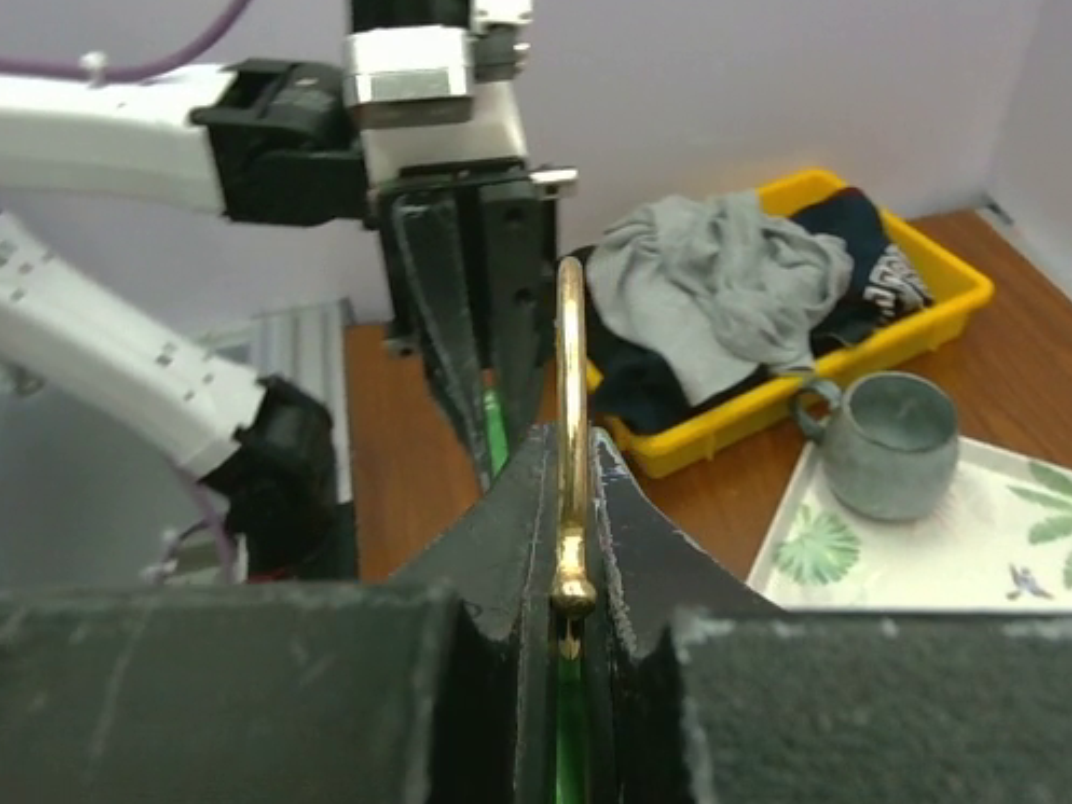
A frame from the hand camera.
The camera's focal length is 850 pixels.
How wide should I open the fingers to get around the grey mug? Answer in millimeters.
about 99 mm

The navy garment at 639,391 or the yellow bin, which one's closer?
the navy garment

Estimate depth: the gold hook. Answer in millimeters.
about 120 mm

